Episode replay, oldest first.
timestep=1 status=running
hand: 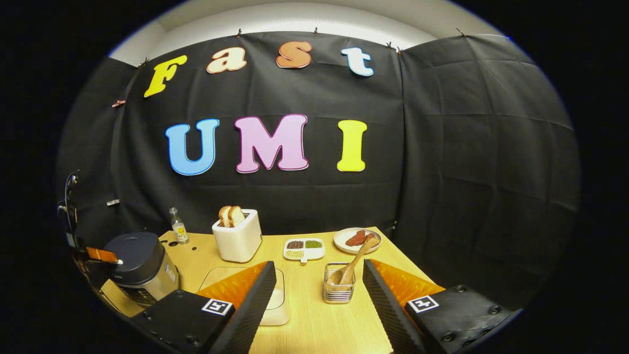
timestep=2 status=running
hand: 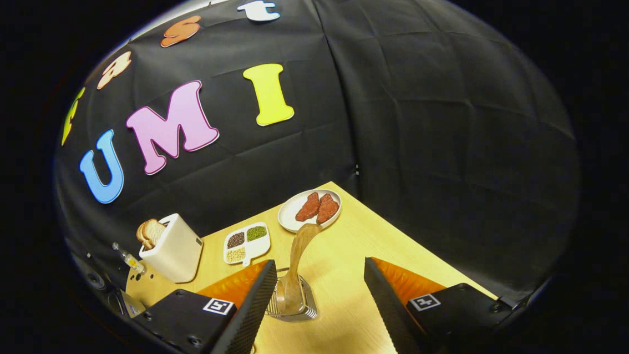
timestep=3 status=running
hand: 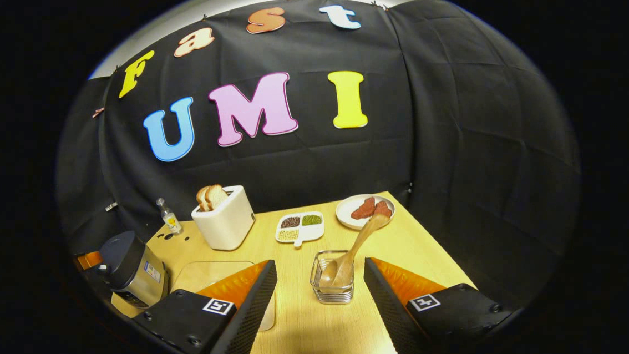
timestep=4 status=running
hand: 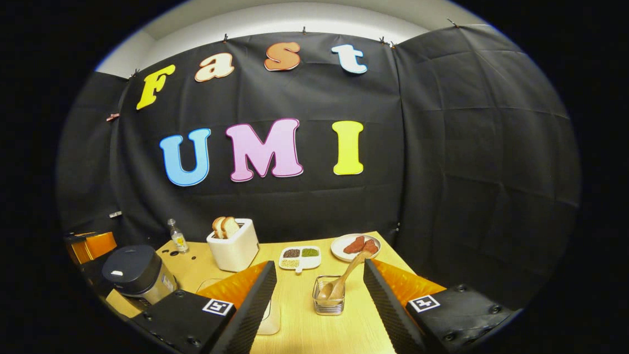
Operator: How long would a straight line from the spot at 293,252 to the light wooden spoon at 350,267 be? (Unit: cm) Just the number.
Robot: 36.4
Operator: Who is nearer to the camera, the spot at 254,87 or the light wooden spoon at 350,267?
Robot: light wooden spoon at 350,267
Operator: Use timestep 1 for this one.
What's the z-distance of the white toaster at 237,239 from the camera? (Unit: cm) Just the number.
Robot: 52.0
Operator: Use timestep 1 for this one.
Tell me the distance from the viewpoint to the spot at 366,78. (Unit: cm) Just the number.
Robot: 92.0
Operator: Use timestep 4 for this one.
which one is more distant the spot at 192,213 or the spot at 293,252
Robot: spot at 192,213
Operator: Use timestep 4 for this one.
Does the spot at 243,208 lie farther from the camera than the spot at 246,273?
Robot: Yes
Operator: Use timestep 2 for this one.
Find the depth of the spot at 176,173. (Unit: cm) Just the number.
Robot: 53.8
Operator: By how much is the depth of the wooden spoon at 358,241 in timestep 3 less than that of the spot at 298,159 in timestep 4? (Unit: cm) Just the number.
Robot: 57.7
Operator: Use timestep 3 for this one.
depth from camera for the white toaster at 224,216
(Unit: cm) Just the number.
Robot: 46.2
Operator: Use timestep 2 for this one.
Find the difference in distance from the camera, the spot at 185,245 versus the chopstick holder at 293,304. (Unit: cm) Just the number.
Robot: 20.9
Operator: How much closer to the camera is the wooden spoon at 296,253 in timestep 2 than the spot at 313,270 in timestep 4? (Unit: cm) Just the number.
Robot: 32.0
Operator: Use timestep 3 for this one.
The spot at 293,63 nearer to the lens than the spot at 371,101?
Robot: Yes
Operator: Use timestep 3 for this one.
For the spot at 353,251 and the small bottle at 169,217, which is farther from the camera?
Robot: small bottle at 169,217
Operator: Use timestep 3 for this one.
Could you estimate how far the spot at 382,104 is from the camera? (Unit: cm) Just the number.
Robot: 74.8
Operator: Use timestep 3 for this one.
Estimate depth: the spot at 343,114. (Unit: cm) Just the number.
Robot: 73.8
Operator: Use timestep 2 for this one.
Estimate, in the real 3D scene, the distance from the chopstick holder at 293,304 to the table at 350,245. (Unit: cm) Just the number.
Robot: 20.8
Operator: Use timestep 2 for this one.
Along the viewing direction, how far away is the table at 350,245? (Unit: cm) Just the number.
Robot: 36.4
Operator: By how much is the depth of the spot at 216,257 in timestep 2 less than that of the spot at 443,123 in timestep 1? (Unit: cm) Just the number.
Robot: 32.9
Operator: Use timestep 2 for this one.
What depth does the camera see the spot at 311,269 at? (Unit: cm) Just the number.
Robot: 33.2
